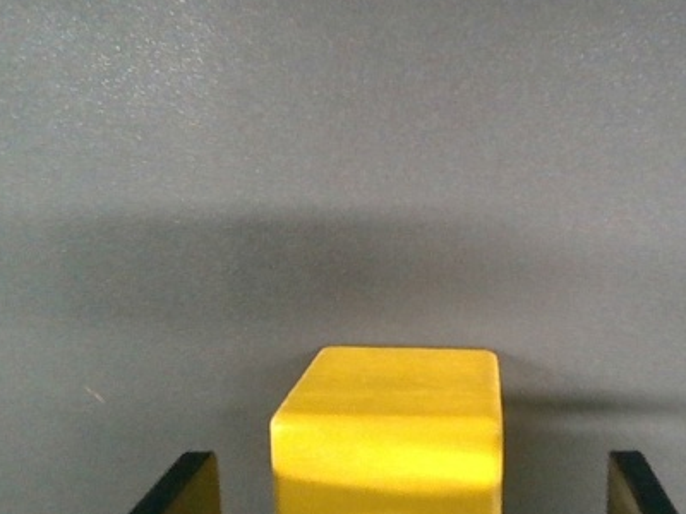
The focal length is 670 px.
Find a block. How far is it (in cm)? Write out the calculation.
Pixel: (390, 487)
Opposite edges: (275, 486), (501, 486)
Size in the image = 501 − 275 = 226 px
Real size ≈ 4.6 cm
Distance from the camera = focal length × real size ÷ size in the image = 670 × 4.6 ÷ 226 = 13.6 cm
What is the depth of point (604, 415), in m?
0.187
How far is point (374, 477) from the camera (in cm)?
13.4
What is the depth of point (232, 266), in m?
0.183
